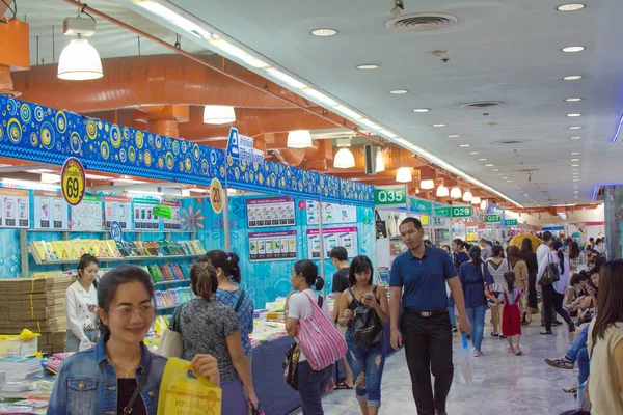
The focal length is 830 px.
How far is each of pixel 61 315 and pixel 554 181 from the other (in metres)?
17.6

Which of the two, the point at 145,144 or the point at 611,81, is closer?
the point at 145,144

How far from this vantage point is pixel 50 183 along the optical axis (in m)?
9.26

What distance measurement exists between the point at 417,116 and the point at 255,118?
123 inches

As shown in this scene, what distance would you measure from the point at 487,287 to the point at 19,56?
7.12 m

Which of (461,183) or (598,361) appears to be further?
(461,183)

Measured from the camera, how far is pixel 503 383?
891cm

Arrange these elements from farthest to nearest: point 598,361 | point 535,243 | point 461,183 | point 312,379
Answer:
1. point 461,183
2. point 535,243
3. point 312,379
4. point 598,361

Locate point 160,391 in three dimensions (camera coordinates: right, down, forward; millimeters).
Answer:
(-427, 521, 2354)

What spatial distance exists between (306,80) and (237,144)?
876mm

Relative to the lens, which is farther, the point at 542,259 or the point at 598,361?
the point at 542,259

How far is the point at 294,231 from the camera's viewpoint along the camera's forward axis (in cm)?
1255

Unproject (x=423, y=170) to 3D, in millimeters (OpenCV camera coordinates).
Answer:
(3188, -1053, 23781)

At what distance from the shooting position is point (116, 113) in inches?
461

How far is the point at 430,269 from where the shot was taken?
20.6ft

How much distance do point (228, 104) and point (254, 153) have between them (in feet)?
4.47

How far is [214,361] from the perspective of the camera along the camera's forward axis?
244 cm

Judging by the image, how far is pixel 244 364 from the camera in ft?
14.3

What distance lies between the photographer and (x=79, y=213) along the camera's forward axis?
947cm

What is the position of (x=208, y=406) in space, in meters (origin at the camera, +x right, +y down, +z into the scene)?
(-0.30, 0.58, 2.41)

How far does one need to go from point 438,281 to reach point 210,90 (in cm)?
393

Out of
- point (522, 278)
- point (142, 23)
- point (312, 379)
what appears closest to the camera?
point (312, 379)

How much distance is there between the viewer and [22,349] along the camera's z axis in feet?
18.7
